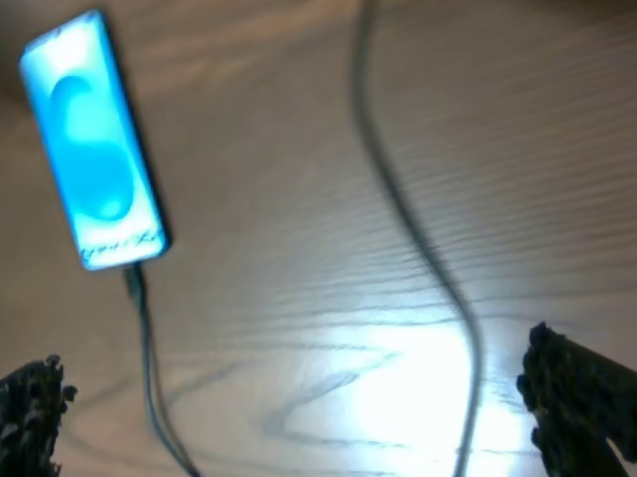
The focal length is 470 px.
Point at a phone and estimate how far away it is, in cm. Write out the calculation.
Pixel: (68, 66)
Edges: (56, 28), (129, 262)
Size in the image = sqrt((129 - 56)**2 + (262 - 28)**2) = 245 px
Real size ~ 15.7 cm
Depth = focal length * real size / size in the image = 470 * 15.7 / 245 = 30.1 cm
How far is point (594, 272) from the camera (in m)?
0.222
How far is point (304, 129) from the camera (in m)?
0.259
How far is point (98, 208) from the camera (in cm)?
31.1
